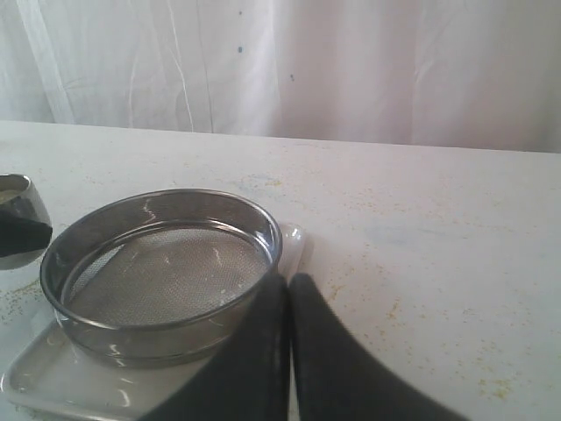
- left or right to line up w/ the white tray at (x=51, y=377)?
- Measured against the claw, the white tray lies left.
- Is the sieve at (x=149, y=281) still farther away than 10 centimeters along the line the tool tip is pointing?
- yep
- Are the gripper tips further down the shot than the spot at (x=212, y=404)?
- Nope.
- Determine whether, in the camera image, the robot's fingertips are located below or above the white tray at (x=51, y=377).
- In the camera image, the robot's fingertips are above the white tray at (x=51, y=377).
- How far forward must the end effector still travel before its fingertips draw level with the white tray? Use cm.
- In the gripper's forward direction, the gap from the tips to the white tray measures 16.2 centimeters.
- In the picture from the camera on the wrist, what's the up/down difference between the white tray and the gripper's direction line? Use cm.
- In the wrist view, the vertical jog that puts the tool tip in line with the white tray is 17.3 centimeters down.
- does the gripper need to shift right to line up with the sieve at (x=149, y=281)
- nope
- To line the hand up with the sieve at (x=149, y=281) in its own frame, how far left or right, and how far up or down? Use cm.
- To line the gripper up with the sieve at (x=149, y=281) in its own frame, it should move 12.5 centimeters left and 15.4 centimeters down.
